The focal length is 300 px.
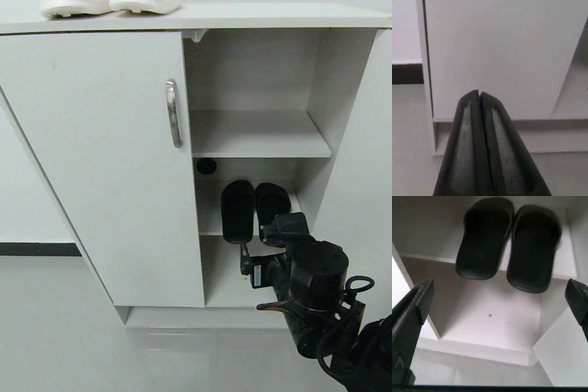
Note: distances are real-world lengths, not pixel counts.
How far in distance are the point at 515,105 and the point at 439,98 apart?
0.508 ft

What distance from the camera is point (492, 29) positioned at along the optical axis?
1.612 feet

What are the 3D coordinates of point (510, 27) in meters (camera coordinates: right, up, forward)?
(0.030, 0.112, 0.494)

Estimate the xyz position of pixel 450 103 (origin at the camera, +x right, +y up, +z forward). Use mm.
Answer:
(-82, -12, 591)

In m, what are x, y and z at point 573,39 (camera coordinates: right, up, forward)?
(0.135, 0.098, 0.525)

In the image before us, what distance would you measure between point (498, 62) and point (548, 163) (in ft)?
1.126

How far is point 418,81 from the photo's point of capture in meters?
0.880

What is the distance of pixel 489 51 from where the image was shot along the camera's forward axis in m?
0.520

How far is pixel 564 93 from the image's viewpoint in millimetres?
716

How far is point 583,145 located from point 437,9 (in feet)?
1.740

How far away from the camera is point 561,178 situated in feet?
2.424

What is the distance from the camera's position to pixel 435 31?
47.7 cm

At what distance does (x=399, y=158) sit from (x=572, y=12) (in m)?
0.503

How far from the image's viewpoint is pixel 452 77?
0.547 m

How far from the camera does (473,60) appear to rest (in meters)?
0.528

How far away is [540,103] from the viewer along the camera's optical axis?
24.71 inches

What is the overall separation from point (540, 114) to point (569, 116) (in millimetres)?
72
